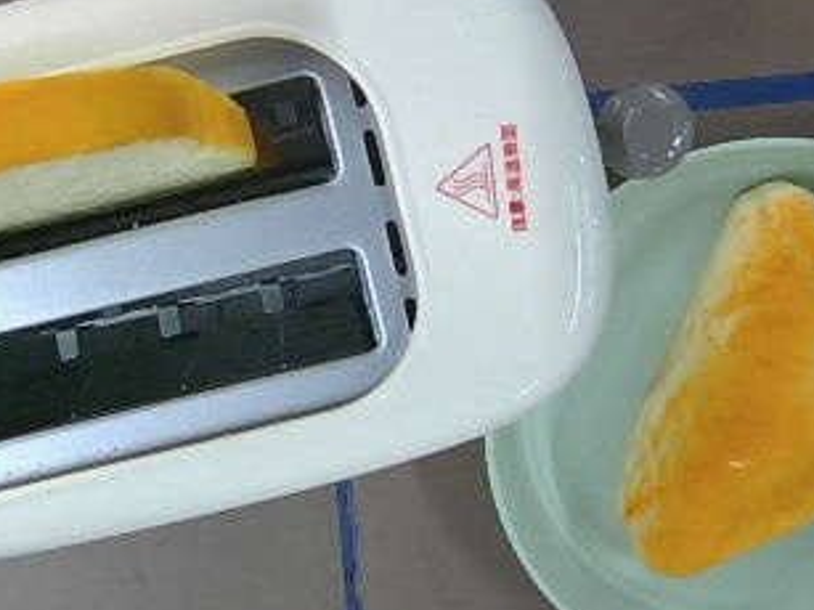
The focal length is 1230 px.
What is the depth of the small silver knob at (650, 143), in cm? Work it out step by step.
Real size: about 2.4 cm
Edge pixels: (636, 86), (658, 176)
Apparent size = sqrt((658 - 636)^2 + (176 - 86)^2) = 93 px
Distance from the camera = focal length * real size / apparent size = 1230 * 2.4 / 93 = 31.7 cm
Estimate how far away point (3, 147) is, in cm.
20.2
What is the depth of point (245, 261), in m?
0.291
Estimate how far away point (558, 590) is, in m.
0.442
